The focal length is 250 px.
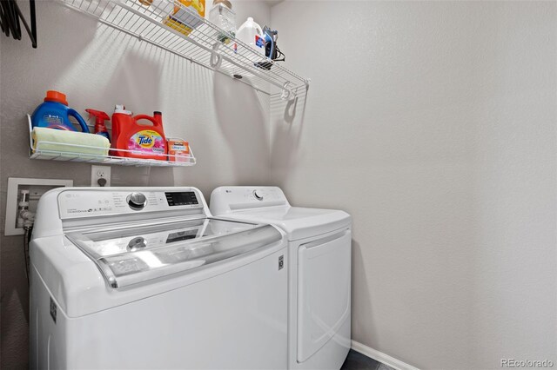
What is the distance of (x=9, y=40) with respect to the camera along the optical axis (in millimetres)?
1002

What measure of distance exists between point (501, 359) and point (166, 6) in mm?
2339

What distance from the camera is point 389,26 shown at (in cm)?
160

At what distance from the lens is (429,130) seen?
146 cm

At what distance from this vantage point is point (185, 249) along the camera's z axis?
75 centimetres

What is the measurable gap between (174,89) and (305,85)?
38.6 inches

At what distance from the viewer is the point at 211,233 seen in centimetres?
103

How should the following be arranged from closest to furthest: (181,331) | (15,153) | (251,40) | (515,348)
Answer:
(181,331), (15,153), (515,348), (251,40)

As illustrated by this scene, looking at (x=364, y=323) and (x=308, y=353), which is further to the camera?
(x=364, y=323)

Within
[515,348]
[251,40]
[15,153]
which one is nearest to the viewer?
[15,153]

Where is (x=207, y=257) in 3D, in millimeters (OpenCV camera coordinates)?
(-214, 219, 762)

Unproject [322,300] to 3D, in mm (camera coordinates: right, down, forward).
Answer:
(224, 591, 1287)

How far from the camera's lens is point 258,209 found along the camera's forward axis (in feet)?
5.65

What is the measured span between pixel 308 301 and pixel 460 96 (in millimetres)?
1335

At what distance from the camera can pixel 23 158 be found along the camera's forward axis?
3.36ft

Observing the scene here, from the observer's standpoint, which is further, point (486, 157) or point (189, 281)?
point (486, 157)

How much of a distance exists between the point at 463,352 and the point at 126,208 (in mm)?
1844

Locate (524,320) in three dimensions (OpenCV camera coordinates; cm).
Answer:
(116, 64, 120)

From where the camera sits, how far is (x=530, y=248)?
1187mm

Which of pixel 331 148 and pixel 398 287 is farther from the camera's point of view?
pixel 331 148

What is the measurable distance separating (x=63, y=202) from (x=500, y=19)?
2.13 meters

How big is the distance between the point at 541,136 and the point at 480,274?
72cm

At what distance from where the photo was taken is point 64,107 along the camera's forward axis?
41.3 inches
